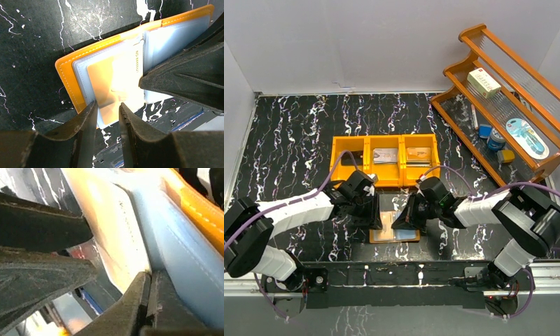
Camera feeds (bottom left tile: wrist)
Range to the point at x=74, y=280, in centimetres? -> about 17.3 centimetres
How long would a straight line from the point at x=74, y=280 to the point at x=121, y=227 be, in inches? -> about 1.6 inches
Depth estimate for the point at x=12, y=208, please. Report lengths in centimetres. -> about 17.5 centimetres
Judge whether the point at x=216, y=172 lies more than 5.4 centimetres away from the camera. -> yes
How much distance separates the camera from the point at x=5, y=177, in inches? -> about 17.5 inches
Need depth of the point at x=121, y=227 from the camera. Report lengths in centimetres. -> about 14.7 centimetres
